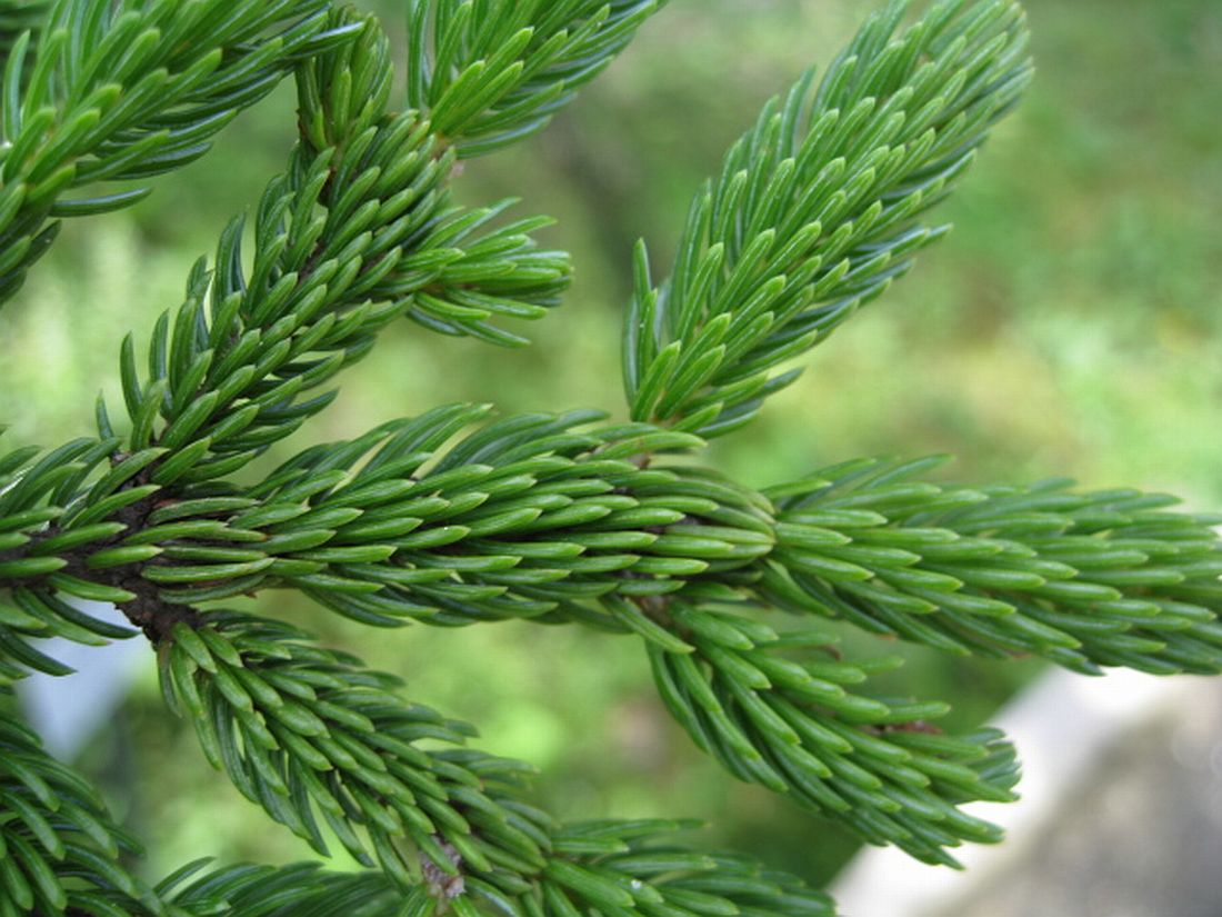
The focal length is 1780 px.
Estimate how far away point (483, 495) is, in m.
0.210
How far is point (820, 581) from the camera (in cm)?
22.8
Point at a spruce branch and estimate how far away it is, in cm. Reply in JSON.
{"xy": [829, 733], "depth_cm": 22.1}
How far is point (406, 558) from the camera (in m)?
0.215
